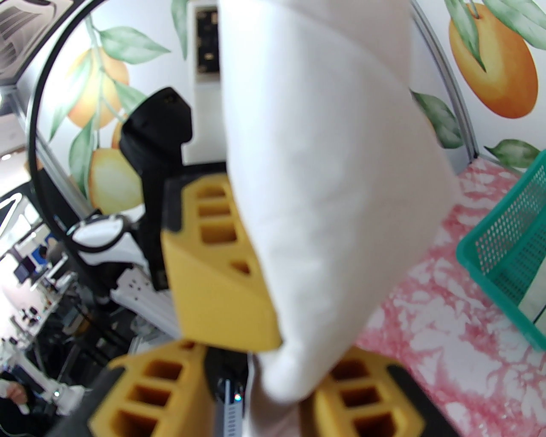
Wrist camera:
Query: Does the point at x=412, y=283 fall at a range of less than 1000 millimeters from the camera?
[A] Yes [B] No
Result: A
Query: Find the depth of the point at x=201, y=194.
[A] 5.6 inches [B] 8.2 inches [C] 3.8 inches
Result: C
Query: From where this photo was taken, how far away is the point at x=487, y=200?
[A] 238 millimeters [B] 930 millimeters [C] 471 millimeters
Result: C
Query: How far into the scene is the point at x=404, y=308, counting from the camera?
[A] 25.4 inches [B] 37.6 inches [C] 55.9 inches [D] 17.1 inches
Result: D
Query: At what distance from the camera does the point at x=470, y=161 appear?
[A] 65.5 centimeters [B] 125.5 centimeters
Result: A
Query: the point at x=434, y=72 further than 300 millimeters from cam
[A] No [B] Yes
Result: B
